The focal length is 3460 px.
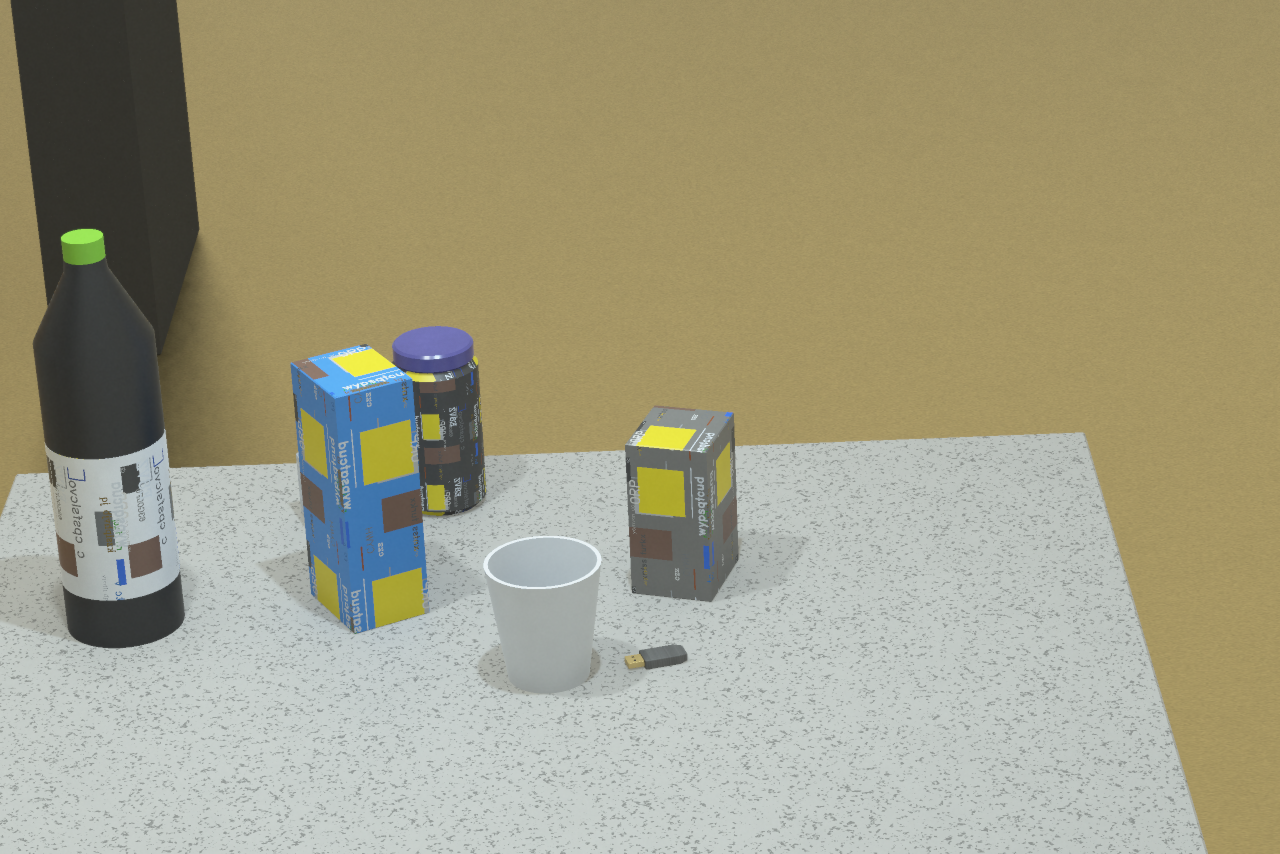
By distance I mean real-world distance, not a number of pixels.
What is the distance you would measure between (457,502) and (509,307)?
2275mm

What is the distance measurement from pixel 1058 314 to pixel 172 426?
1.256m

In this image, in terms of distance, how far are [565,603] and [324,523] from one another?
0.758 feet

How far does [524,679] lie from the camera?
2.476 metres

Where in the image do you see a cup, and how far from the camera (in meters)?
[545, 609], 2.437 meters

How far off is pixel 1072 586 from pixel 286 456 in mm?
2126

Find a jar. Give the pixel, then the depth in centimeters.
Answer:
[445, 416], 270.9 centimeters

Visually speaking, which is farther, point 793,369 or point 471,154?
point 471,154

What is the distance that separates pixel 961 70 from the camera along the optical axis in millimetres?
5884

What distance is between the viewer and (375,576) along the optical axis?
256.2 centimetres

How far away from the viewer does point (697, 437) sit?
2567mm

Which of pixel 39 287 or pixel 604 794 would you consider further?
pixel 39 287

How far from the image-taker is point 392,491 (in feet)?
8.346

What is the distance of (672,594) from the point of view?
102.47 inches

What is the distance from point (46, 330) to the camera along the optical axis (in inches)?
97.89

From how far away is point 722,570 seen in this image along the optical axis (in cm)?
261.5

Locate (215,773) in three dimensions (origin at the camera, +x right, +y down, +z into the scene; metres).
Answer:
(-0.294, 0.240, 2.392)

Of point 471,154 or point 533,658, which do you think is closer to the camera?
point 533,658

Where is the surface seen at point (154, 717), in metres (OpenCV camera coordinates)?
(-0.347, 0.208, 2.469)
